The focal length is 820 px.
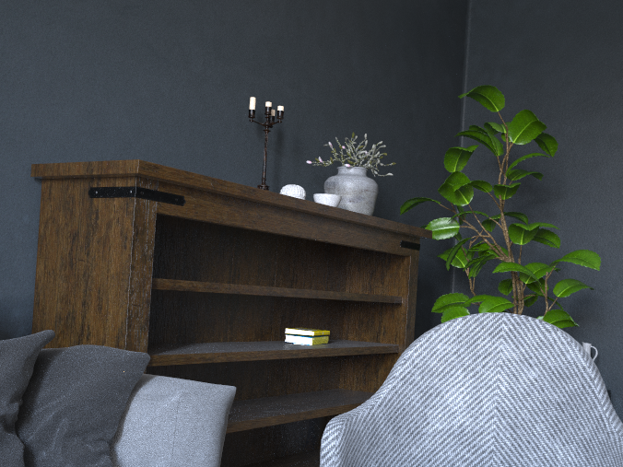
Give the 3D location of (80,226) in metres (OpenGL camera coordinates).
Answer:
(-0.68, 0.02, -2.48)

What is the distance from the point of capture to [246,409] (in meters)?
3.12

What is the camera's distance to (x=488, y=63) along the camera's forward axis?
527 cm

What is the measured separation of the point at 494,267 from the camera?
5.10m

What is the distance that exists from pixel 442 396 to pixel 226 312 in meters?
1.61

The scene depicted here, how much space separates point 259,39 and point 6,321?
5.41ft

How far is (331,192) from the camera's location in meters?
3.61

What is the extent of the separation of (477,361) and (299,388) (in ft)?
6.53

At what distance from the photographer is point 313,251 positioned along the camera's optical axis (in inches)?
150

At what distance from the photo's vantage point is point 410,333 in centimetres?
383

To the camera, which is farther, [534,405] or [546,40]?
[546,40]

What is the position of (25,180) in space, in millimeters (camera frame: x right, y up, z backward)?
(-872, 158, -2568)

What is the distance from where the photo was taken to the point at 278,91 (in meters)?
3.65

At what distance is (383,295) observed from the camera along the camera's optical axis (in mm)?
3668

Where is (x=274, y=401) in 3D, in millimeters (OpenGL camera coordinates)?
(-157, -704, -3406)

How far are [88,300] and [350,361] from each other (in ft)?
6.01

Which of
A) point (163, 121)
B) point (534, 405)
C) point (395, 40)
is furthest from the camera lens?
point (395, 40)

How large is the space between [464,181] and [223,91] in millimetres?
1288

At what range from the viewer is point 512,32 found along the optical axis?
519 cm

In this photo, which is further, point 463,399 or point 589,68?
point 589,68

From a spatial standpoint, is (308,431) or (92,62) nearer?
(92,62)

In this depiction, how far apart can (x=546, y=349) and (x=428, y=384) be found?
0.91ft

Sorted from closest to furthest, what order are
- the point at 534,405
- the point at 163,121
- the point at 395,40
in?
the point at 534,405 < the point at 163,121 < the point at 395,40
